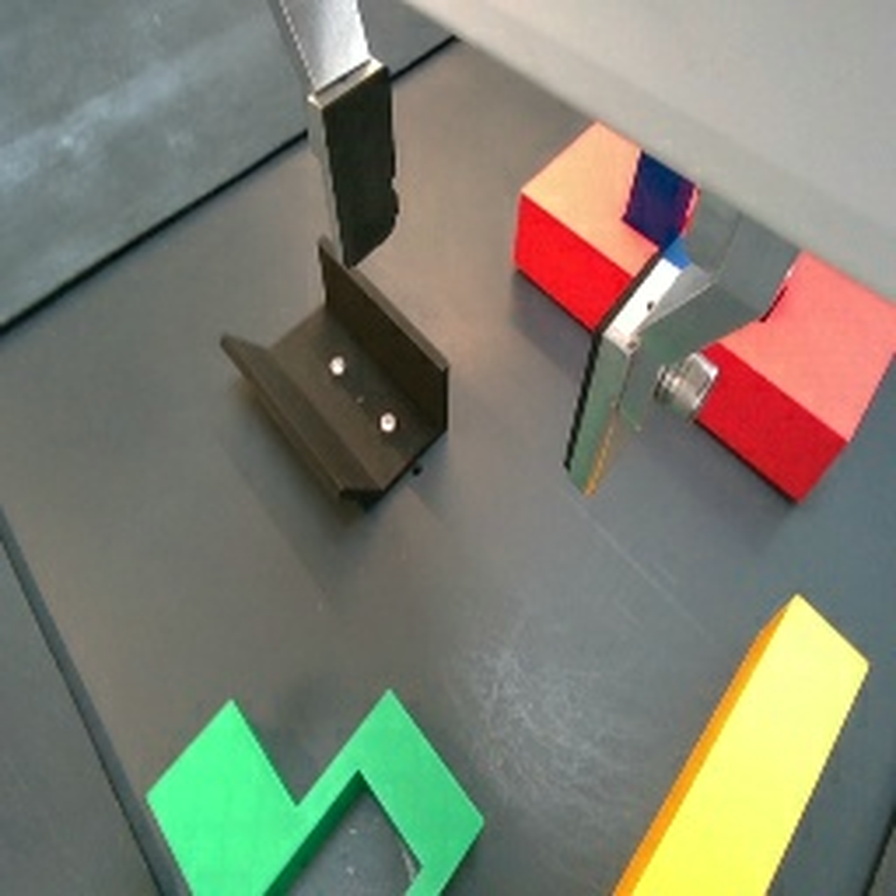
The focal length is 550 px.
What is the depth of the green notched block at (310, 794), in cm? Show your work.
Real size ≈ 13.7 cm
Edge pixels: (148, 794), (463, 794)
Size in pixels = 463 − 148 = 315 px
Distance from the camera = focal length × real size / size in pixels = 550 × 13.7 / 315 = 23.9 cm
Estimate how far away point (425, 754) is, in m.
0.244
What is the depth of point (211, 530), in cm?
32.6
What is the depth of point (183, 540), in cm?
32.3
